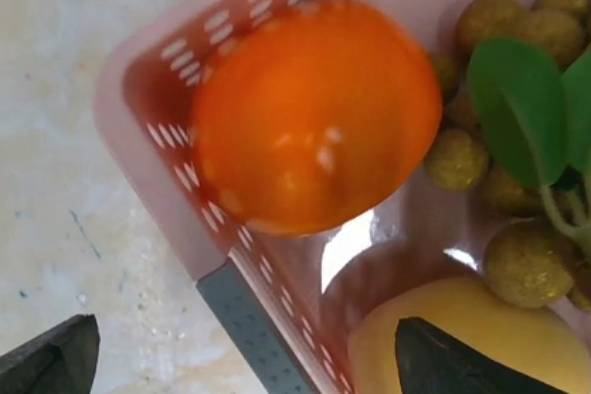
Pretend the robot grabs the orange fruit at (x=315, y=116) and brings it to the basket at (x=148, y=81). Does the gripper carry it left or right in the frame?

left

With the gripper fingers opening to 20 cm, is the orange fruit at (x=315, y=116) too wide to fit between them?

no

